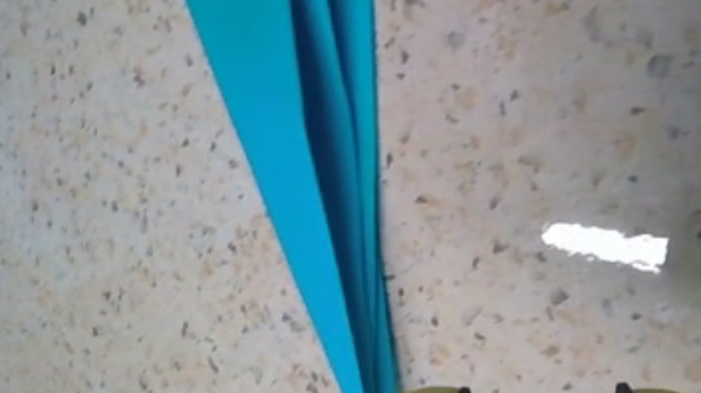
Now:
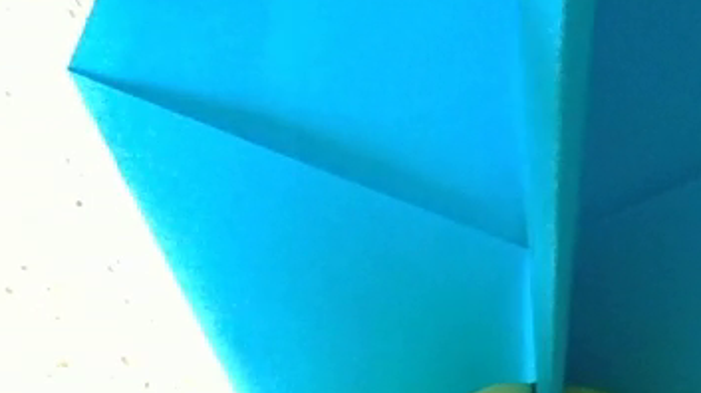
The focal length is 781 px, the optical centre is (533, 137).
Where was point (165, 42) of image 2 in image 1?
out of view
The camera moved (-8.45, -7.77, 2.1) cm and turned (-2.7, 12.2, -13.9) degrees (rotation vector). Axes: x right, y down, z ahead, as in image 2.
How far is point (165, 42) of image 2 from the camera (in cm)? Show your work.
In image 1: out of view, so can't triangulate
Estimated depth ≈ 8.7 cm
